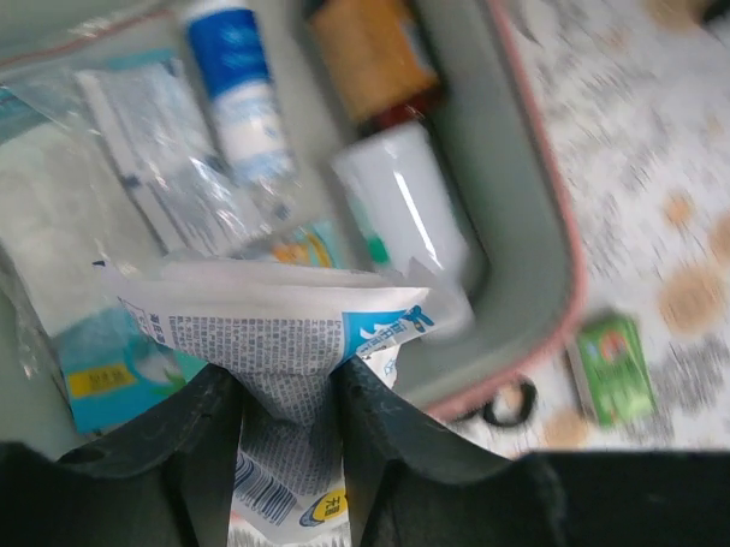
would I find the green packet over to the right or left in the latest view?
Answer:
right
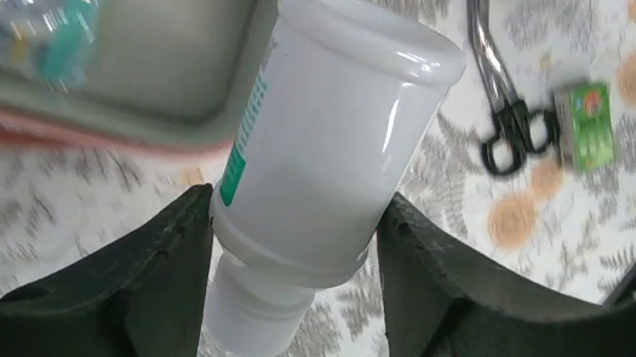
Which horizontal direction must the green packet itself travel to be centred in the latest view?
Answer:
left
